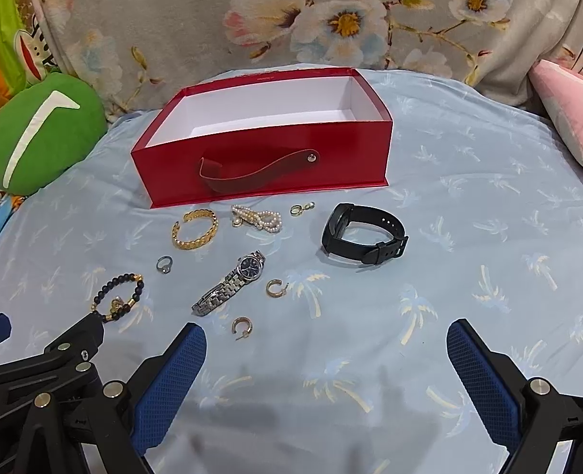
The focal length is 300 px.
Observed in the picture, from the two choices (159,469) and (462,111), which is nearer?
(159,469)

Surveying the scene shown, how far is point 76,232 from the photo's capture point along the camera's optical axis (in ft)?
1.228

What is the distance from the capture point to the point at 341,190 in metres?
0.369

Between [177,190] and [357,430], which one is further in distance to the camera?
[177,190]

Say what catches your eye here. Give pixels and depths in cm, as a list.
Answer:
- red box (269, 161): 34.5 cm

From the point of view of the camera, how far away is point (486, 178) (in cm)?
36.9

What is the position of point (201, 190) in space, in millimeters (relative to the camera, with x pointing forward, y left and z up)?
(373, 117, 60)

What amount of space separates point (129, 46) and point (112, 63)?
0.227 feet

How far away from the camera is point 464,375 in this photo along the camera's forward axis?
84 millimetres

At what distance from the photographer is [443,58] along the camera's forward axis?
54.8 centimetres

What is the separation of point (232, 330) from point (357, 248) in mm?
135

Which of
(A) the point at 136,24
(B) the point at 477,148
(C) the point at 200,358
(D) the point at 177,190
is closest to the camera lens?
(C) the point at 200,358

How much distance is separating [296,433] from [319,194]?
10.69 inches

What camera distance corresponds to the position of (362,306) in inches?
9.86

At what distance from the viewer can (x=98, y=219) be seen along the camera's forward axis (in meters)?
0.389

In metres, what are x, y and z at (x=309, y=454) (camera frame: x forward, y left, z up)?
(0.168, -0.007, -0.151)

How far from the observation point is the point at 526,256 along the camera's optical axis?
0.261m

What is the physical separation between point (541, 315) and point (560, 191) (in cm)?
28.8
